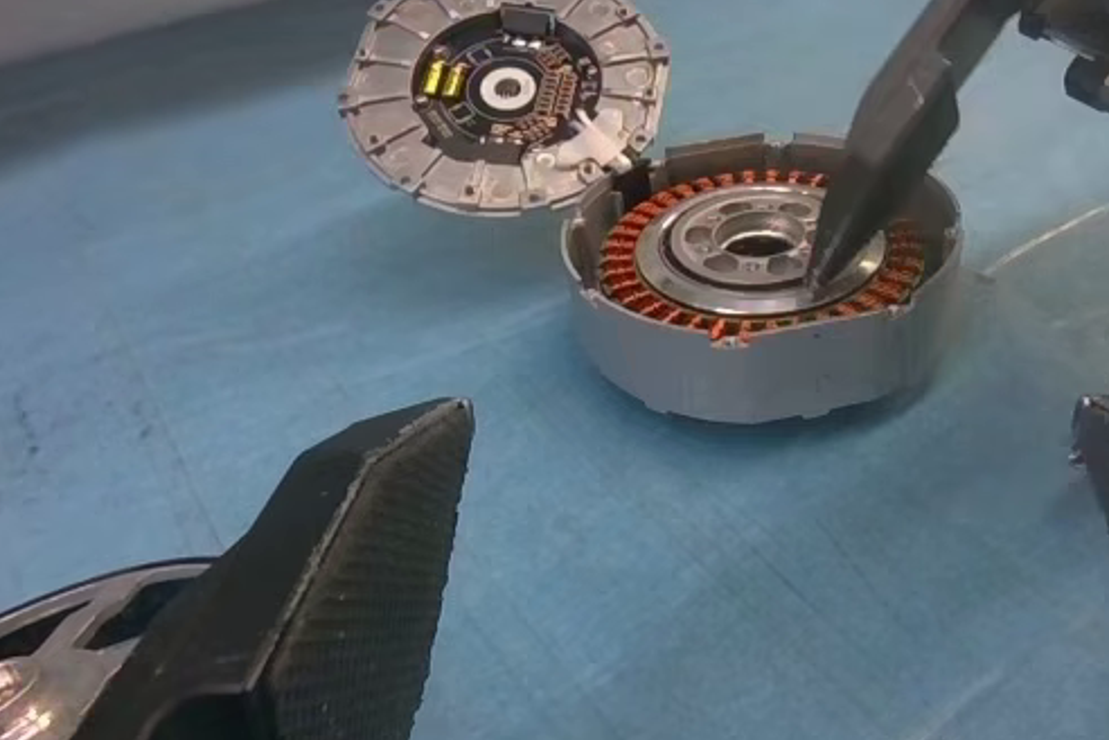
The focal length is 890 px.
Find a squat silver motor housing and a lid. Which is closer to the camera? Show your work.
Squat silver motor housing: pixel (803, 371), depth ≈ 18.8 cm
Lid: pixel (508, 80), depth ≈ 25.6 cm
Depths: 18.8 < 25.6
Answer: squat silver motor housing
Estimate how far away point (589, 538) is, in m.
0.183
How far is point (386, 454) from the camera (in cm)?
8.2
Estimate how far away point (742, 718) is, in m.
0.148
